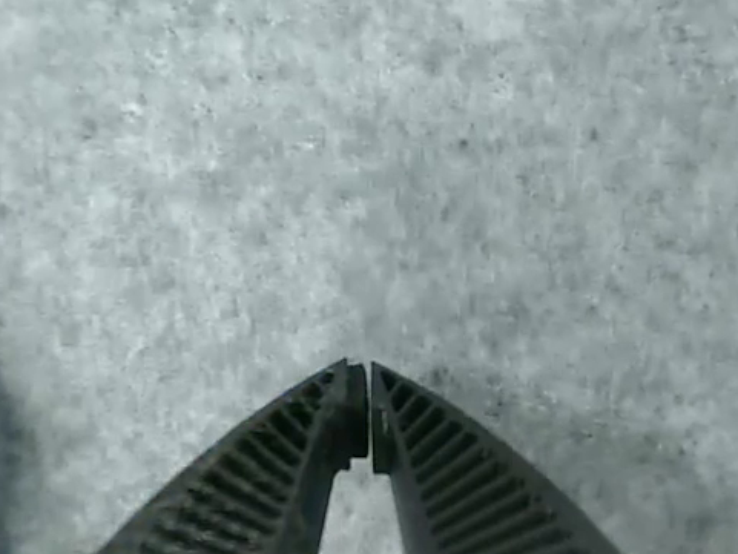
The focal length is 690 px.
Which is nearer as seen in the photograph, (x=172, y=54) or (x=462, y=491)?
(x=462, y=491)

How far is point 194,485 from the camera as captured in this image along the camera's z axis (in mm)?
100

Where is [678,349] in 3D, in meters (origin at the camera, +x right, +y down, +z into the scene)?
(0.060, 0.014, 0.131)

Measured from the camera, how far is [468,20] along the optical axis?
0.453 ft

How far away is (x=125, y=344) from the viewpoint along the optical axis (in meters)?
0.143

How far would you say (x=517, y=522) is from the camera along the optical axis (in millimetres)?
91

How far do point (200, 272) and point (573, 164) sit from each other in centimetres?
7.7

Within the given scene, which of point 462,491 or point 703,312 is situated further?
point 703,312

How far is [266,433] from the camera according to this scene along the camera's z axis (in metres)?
0.113

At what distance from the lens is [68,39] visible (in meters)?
0.146

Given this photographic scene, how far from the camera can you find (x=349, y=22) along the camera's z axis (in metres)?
0.143

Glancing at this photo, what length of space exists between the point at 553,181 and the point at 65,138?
0.098 meters

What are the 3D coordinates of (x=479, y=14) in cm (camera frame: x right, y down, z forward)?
(2.2, -5.2, 13.8)

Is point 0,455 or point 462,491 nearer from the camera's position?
point 462,491

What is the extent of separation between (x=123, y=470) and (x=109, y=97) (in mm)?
75

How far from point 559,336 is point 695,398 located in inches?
1.11

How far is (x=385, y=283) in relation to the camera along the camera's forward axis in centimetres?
13.7

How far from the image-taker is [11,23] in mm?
147

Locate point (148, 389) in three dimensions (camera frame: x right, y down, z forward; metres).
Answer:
(-0.044, 0.022, 0.142)

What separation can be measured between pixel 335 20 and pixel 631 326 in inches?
3.35

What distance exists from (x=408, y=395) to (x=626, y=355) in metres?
0.044
